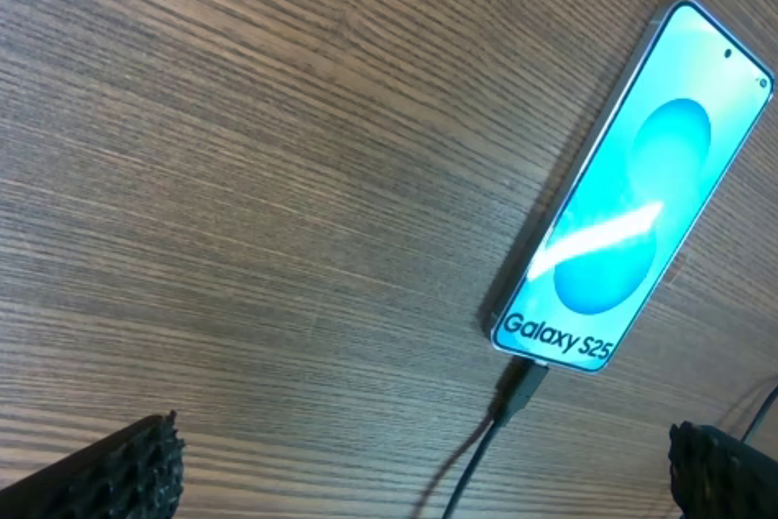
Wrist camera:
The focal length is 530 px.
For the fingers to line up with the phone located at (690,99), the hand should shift 3.8 in to the right.
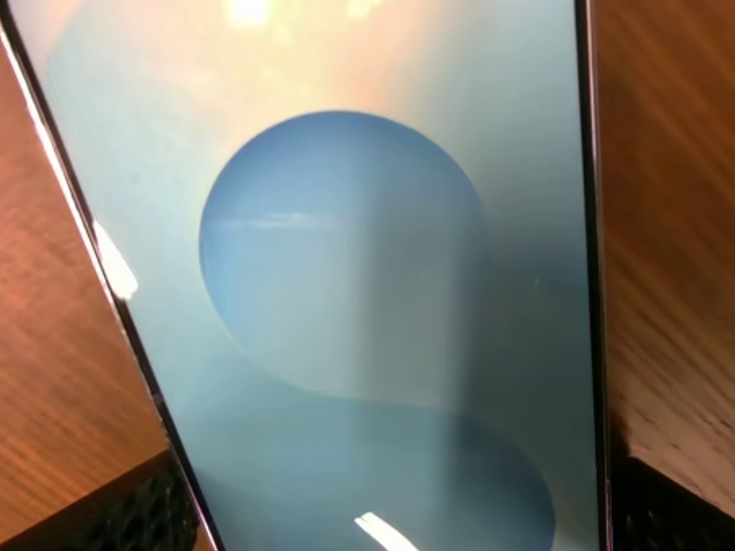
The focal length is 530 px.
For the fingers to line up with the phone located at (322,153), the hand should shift 0.5 in to the left.
